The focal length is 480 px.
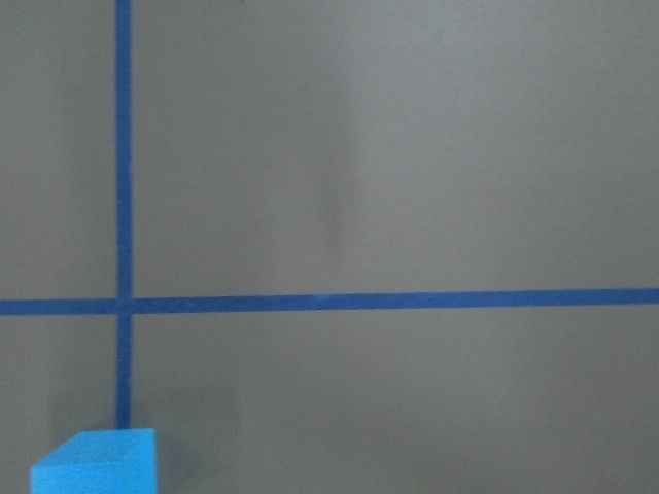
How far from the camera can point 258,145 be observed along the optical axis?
0.990ft

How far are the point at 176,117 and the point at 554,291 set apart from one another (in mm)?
265

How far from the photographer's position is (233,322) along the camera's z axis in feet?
0.991

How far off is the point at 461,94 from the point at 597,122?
0.089 m

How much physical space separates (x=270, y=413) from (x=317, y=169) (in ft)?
0.519

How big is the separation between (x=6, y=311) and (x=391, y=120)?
27.4 centimetres

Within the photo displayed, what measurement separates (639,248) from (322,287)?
204 mm

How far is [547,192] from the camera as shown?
0.302 meters

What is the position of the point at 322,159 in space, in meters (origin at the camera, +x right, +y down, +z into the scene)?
(-0.004, -0.055, 0.302)

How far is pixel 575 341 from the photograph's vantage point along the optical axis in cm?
30.3

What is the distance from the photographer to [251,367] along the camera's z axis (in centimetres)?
30.2

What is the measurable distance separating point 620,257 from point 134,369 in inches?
12.51

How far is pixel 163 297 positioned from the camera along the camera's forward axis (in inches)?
11.89

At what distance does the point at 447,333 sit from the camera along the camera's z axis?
0.302 m

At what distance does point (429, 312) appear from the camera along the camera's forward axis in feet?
0.992

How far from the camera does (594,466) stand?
0.994ft

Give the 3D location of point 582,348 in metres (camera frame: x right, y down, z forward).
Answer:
(0.161, 0.066, 0.303)

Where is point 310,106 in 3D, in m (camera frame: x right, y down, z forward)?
(-0.012, -0.088, 0.302)
